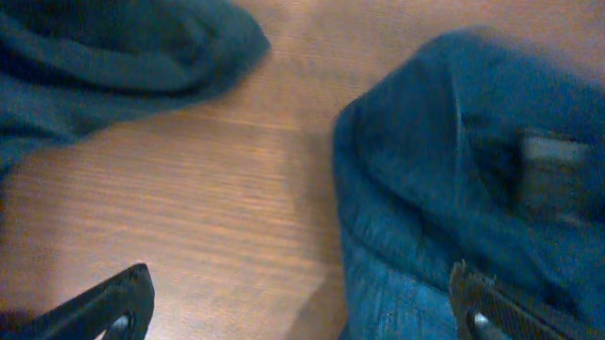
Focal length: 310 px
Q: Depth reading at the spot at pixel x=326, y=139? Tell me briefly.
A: About 7.9 inches.
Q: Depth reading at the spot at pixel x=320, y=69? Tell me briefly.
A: About 8.1 inches.
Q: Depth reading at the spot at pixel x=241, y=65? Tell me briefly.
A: About 7.8 inches.
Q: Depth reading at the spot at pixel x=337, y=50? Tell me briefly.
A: About 8.2 inches.
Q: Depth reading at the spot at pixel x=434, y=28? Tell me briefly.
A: About 8.1 inches.
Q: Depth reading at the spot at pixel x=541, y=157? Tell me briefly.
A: About 7.4 inches.
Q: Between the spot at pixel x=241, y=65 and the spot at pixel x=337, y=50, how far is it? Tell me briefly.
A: The distance is about 2.6 inches.
